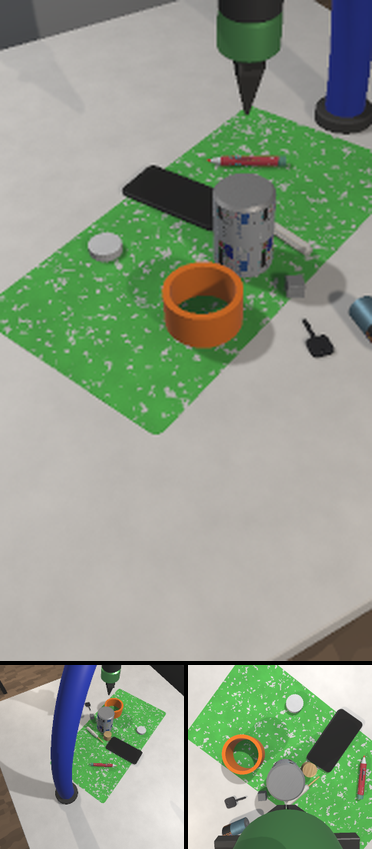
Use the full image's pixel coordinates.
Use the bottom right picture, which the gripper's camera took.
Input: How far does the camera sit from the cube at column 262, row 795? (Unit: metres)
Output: Around 0.344 m.
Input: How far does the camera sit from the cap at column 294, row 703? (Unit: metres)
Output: Around 0.336 m.
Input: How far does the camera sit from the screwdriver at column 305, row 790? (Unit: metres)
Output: Around 0.345 m.
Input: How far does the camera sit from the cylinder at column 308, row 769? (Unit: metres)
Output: Around 0.325 m.
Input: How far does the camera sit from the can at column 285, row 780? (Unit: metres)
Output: Around 0.249 m.
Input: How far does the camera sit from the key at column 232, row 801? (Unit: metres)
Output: Around 0.365 m.
